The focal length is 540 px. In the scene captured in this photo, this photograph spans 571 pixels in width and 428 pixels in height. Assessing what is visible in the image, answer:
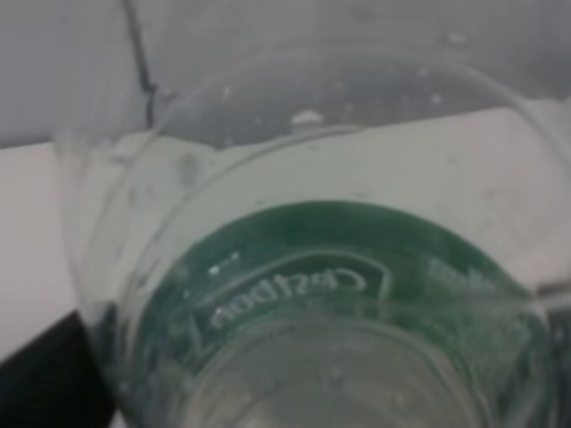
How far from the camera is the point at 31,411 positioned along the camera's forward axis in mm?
88

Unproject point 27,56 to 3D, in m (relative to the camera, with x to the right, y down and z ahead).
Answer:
(-0.126, -0.077, 0.262)

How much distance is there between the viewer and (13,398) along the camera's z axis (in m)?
0.084

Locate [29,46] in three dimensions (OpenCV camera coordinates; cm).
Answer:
(-12.4, -8.1, 25.9)

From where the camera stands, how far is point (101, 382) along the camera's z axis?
0.371 feet

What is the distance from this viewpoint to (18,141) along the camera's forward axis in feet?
0.968

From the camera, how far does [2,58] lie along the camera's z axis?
0.254m

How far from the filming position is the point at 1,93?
0.885 ft

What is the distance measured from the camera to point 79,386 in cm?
10.5

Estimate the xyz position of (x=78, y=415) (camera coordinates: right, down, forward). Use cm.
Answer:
(-4.0, 3.8, 10.4)

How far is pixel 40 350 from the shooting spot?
0.330 feet

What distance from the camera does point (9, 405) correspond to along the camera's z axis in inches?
3.23
